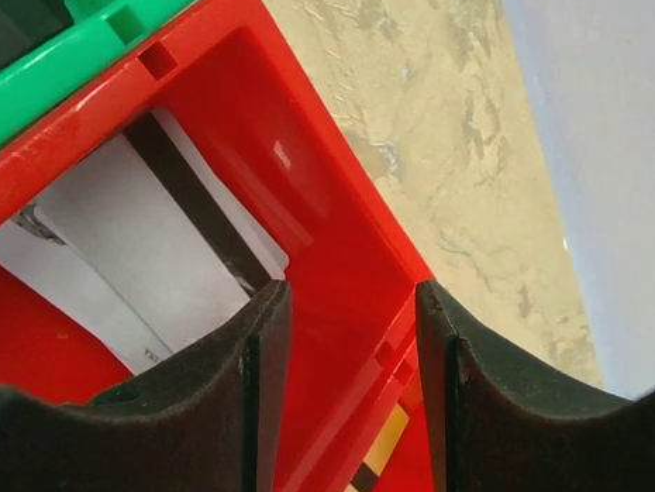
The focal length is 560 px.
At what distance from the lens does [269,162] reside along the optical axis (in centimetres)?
18.7

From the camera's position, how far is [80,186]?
0.181 m

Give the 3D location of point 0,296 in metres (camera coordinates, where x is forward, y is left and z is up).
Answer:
(0.175, 0.100, -0.016)

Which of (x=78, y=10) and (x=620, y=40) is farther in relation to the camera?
(x=620, y=40)

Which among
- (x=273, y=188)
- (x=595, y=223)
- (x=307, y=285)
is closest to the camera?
(x=273, y=188)

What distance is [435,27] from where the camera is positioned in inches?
11.97

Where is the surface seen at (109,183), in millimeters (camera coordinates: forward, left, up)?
(187, 72, 21)

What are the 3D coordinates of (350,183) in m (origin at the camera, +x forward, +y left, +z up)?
(0.168, -0.007, 0.019)

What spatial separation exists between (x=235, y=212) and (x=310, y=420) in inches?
3.42

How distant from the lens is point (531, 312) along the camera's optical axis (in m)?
0.383

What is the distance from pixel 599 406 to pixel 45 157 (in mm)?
108

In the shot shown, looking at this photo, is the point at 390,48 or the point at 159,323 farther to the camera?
the point at 390,48

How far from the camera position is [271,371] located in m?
0.110

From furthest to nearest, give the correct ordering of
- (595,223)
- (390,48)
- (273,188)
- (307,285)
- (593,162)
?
(595,223) > (593,162) > (390,48) > (307,285) > (273,188)

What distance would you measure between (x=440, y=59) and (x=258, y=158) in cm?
16.4

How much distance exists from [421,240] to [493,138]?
0.302 feet

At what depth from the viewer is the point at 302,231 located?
21.4 cm

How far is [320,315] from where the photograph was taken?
21.1 centimetres

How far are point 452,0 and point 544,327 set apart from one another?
0.765ft

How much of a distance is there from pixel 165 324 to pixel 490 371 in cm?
14.6

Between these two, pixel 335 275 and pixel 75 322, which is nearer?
pixel 75 322

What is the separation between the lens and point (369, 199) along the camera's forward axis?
0.173 metres

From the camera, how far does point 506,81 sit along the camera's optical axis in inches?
13.73
